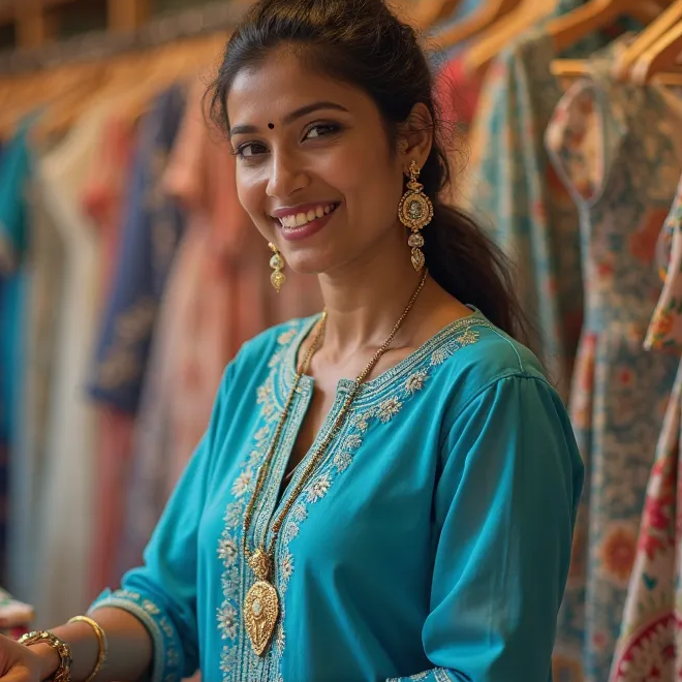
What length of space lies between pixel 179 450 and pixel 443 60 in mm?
1273

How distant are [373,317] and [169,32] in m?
2.39

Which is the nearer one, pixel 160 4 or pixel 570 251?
pixel 570 251

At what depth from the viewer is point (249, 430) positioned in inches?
66.0

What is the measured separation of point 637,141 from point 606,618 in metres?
0.66

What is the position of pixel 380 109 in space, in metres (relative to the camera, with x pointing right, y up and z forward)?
(0.04, 0.24, 1.54)

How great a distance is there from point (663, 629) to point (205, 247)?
1.69 meters

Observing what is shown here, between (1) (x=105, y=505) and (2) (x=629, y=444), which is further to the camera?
(1) (x=105, y=505)

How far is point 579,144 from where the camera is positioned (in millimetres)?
2065

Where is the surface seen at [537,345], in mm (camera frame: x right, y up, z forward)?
(284, -7, 2158)

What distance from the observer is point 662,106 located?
6.90ft

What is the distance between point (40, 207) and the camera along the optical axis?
13.6 feet

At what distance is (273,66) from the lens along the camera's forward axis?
1525mm

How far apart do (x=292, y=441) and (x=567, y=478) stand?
1.02ft

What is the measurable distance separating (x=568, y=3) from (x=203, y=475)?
1097mm

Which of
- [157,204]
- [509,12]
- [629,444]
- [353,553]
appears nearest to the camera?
[353,553]

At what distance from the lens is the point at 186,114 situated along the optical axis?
3.34 metres

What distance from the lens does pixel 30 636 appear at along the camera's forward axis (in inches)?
59.5

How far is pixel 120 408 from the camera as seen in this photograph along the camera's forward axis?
3.57 metres

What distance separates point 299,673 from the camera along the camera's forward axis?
1469 millimetres

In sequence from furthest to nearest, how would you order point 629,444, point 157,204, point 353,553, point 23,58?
point 23,58, point 157,204, point 629,444, point 353,553

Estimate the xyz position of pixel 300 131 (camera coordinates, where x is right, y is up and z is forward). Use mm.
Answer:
(-42, 214, 1518)

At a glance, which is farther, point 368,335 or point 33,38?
point 33,38
